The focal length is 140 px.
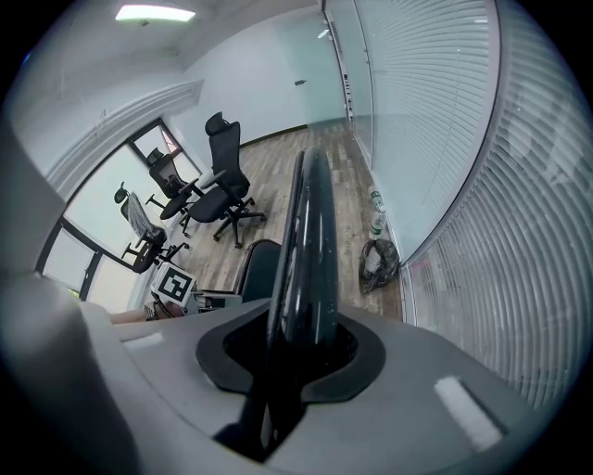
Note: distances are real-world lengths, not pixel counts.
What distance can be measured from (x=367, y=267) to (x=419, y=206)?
0.48m

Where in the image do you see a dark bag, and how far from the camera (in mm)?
(379,261), 788 mm

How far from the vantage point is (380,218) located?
806mm

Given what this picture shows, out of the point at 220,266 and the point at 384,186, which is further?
the point at 220,266

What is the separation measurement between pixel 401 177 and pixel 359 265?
638mm

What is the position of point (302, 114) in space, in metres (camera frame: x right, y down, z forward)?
(0.168, -2.482, 2.395)

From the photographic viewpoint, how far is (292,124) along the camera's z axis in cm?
260.2

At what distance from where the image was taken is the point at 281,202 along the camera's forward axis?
5.004 ft

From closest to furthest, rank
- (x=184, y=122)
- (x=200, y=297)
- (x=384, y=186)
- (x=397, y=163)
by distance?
1. (x=200, y=297)
2. (x=397, y=163)
3. (x=384, y=186)
4. (x=184, y=122)

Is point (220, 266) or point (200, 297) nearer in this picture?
point (200, 297)

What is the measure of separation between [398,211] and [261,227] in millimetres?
1207

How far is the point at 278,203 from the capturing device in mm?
1526

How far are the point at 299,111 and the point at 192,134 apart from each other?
2377 mm

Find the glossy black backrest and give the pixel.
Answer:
(309, 231)

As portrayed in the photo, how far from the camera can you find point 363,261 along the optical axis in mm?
868

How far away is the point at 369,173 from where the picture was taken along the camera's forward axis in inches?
54.66

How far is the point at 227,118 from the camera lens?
8.084 ft

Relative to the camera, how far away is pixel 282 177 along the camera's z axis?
179.9cm

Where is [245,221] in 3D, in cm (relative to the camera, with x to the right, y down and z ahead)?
(-56.8, -12.8, 153.4)
